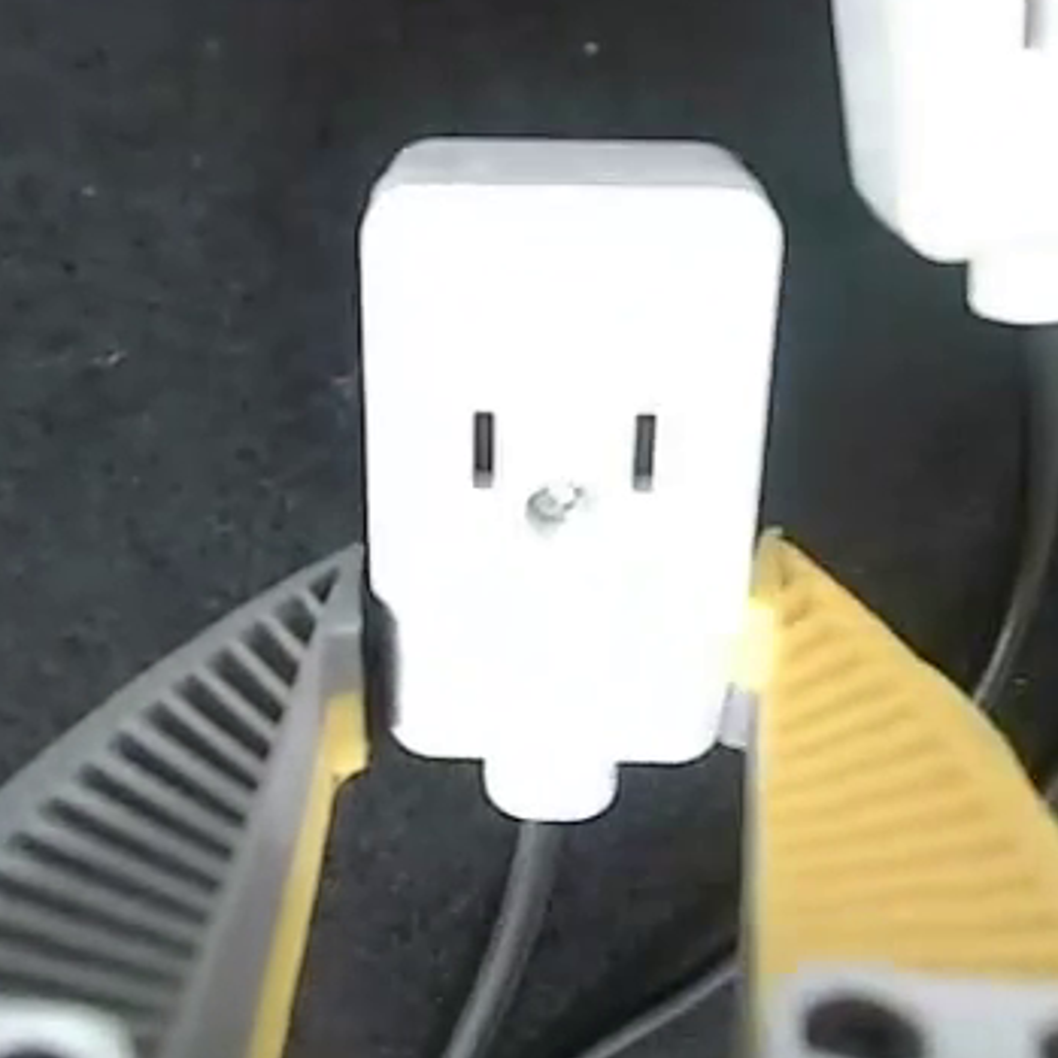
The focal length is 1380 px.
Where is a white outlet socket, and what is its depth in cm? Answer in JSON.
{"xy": [571, 459], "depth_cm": 9.9}
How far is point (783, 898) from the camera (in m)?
0.085
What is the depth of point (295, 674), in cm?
10.5
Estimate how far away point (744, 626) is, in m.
0.108
